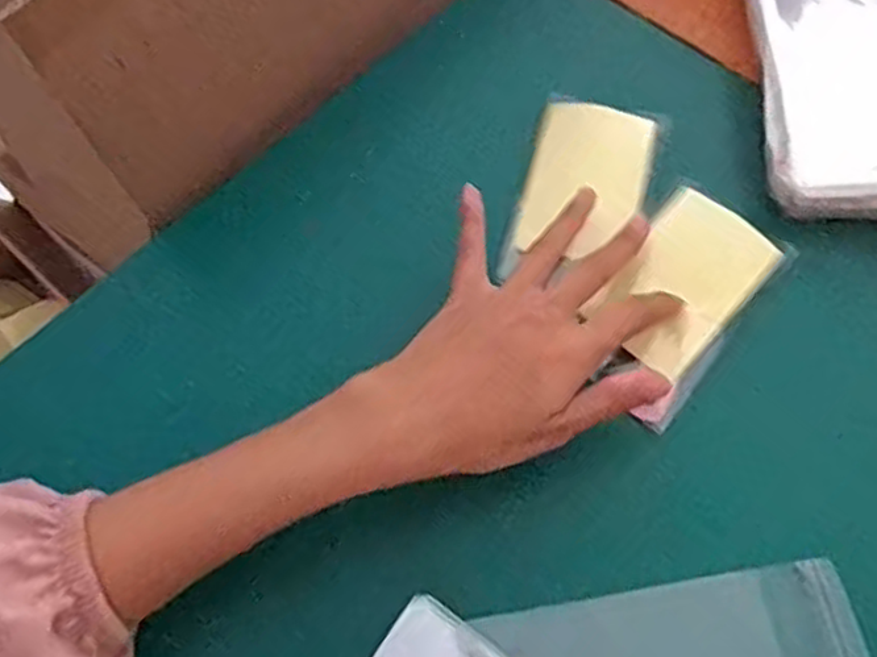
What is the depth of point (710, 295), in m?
0.409
